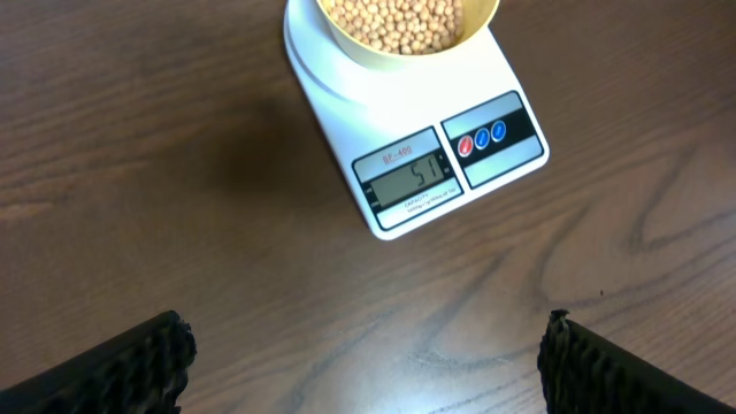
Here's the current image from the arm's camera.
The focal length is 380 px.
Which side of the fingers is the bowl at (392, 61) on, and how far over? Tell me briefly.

Approximately 0.013m to the right.

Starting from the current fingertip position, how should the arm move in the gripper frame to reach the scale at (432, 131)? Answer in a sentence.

Move the gripper 0.045m to the right, 0.002m up and 0.199m forward.

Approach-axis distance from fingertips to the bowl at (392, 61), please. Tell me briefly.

0.173m more.

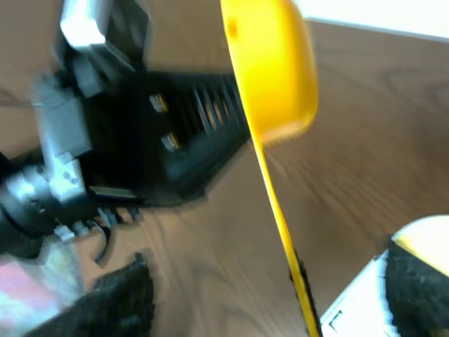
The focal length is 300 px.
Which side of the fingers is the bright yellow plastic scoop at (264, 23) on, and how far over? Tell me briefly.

Approximately 0.002m to the right.

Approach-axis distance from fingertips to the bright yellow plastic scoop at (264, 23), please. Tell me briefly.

0.045m more.

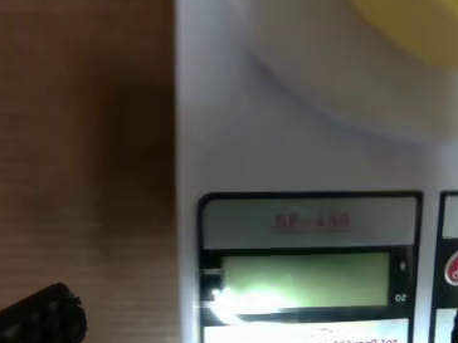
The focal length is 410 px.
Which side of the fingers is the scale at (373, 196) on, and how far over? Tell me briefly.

Approximately 0.031m to the right.

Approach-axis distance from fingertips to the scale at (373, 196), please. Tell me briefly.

0.036m more.

